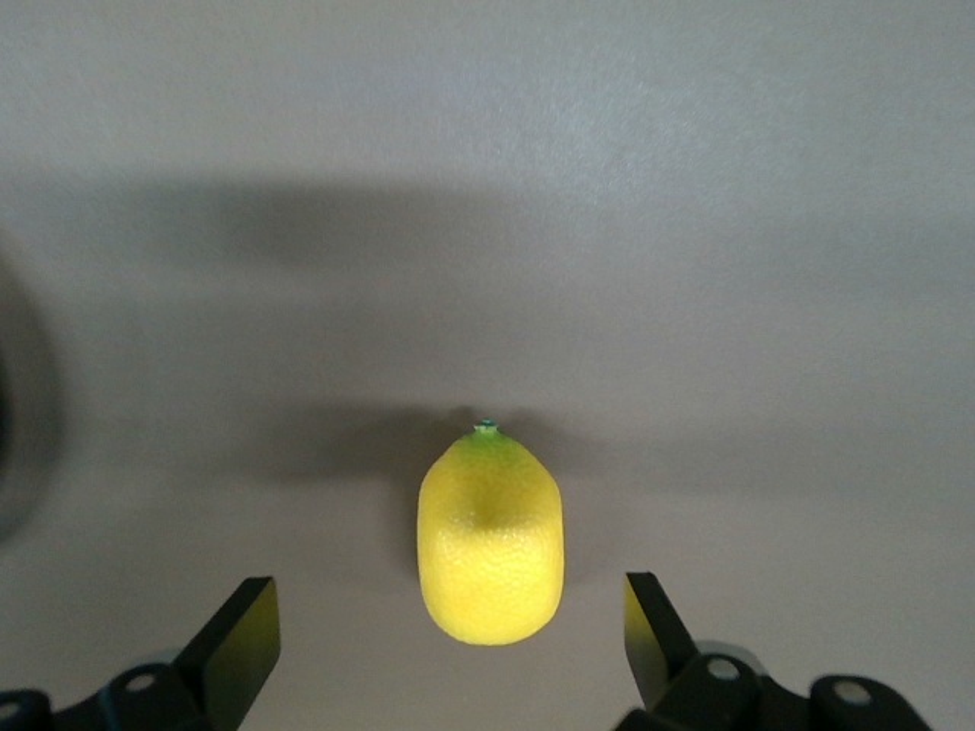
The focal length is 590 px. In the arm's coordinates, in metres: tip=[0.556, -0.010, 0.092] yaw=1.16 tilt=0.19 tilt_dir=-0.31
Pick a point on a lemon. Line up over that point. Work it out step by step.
Lemon: at (489, 517)
Where the gripper would land: (458, 470)
Gap right in the image ≈ 0.011 m
Gap up in the image ≈ -0.011 m
Image right, in the arm's axes = (cos(yaw), sin(yaw)) = (cos(1.16), sin(1.16)) = (0.399, 0.917)
Image up, in the arm's axes = (-sin(yaw), cos(yaw)) = (-0.917, 0.399)
Move = gap right × image right + gap up × image up = 0.011 × (0.399, 0.917) + (-0.011) × (-0.917, 0.399) = (0.014, 0.006) m
New position = tip + move = (0.556, -0.010) + (0.014, 0.006) = (0.570, -0.004) m
Length of the move = √(0.014² + 0.006²) = 0.015 m
Already lined up (within 0.02 m)? 0.015 < 0.02, so yes
